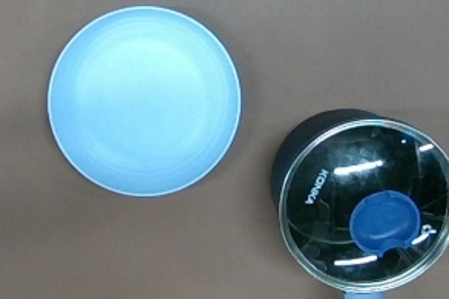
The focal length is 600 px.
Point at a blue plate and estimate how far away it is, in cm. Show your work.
Pixel: (143, 98)
Edge pixels: (48, 101), (239, 101)
Apparent span = 239 − 48 = 191 px
Real span ≈ 19.9 cm
Depth = focal length × real span / apparent span = 600 × 19.9 / 191 = 62.5 cm
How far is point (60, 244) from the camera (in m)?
0.665
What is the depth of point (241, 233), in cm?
65.9
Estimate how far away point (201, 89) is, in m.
0.633
